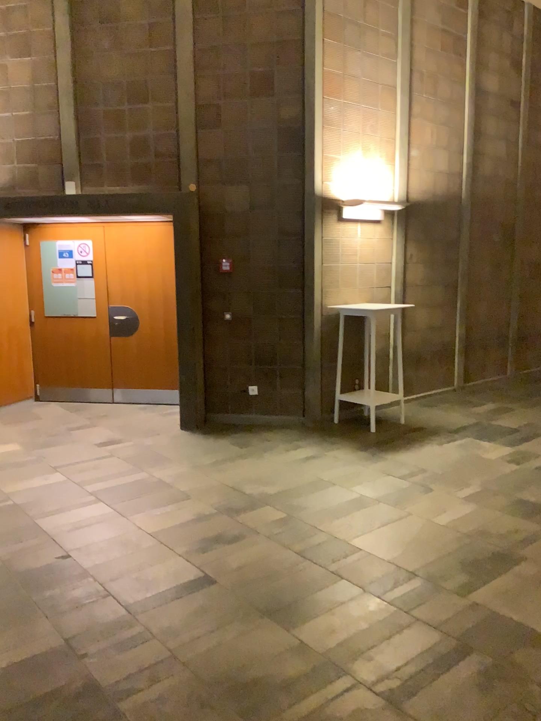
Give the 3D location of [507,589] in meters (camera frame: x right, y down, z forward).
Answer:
(1.13, 1.13, 2.86)

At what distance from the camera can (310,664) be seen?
232 cm

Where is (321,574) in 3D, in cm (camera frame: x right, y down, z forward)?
(26, 111, 301)

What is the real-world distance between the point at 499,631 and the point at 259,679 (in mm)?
1047

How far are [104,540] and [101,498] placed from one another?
2.17ft

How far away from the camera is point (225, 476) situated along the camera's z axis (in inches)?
175

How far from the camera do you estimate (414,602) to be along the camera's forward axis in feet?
8.99

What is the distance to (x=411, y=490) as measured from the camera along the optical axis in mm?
4133

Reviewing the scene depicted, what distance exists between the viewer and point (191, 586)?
2906 millimetres

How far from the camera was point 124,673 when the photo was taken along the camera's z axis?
228 cm

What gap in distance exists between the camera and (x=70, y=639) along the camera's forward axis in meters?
2.49

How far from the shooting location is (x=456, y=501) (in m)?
3.91

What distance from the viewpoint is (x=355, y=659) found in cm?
235

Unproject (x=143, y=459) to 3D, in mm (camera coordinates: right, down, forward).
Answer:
(-1014, 860, 4840)

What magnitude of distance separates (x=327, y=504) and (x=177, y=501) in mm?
981
